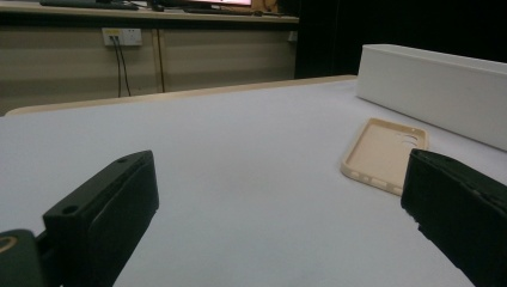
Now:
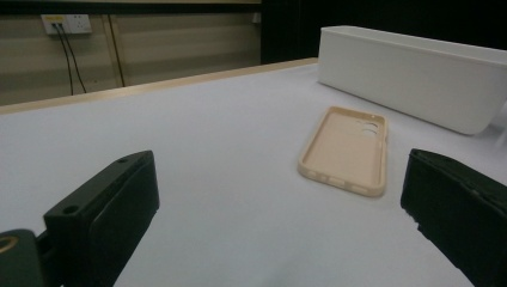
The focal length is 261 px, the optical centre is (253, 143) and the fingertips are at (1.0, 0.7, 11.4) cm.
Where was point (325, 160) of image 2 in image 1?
[367, 164]
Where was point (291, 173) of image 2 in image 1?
[333, 174]
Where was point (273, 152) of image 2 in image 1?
[316, 154]
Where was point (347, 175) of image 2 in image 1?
[389, 178]
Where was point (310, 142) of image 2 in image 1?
[352, 148]
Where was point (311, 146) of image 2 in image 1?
[353, 151]
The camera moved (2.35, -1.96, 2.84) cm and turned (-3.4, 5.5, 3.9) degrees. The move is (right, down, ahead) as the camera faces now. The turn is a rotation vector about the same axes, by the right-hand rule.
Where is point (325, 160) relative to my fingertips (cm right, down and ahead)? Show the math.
In image 1: (367, 164)
Lens distortion: small
With the camera's turn undone = (367, 164) rotated by (3.4, -5.5, -3.9) degrees = (339, 141)
Shift in y = 141 - 160 = -19 px
Pixels from centre = 141 - 143 = -2 px
Depth = (focal length × move down - pixels from centre × move ahead) / shift = (261 × (-1.96) - (-2) × 2.84) / (-19) = (-511.56 - (-5.68)) / (-19) = -505.88 / (-19) = 26.6 cm
Right of the camera = (x - centre x) × depth / focal length = (325 - 253) × 26.6 / 261 = 7.3 cm
Down from the camera = (y - centre y) × depth / focal length = (160 - 143) × 26.6 / 261 = 1.7 cm
Offset = (right, down, depth) - fingertips = (7.3, 1.7, 26.6) - (1.0, 0.7, 11.4) = (6.3, 1.0, 15.2) cm
If I closed now, would that point be between the fingertips? no
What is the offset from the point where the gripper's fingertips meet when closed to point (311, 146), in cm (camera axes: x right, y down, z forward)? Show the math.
In image 1: (353, 151)
Lens distortion: small
With the camera's turn undone = (353, 151) rotated by (3.4, -5.5, -3.9) degrees = (325, 130)
Shift in y = 130 - 146 = -16 px
Pixels from centre = 130 - 143 = -13 px
Depth = (focal length × move down - pixels from centre × move ahead) / shift = (261 × (-1.96) - (-13) × 2.84) / (-16) = (-511.56 - (-36.92)) / (-16) = -474.64 / (-16) = 29.7 cm
Right of the camera = (x - centre x) × depth / focal length = (311 - 253) × 29.7 / 261 = 6.6 cm
Down from the camera = (y - centre y) × depth / focal length = (146 - 143) × 29.7 / 261 = 0.3 cm
Offset = (right, down, depth) - fingertips = (6.6, 0.3, 29.7) - (1.0, 0.7, 11.4) = (5.6, -0.4, 18.3) cm
If I closed now, would that point be between the fingertips? no
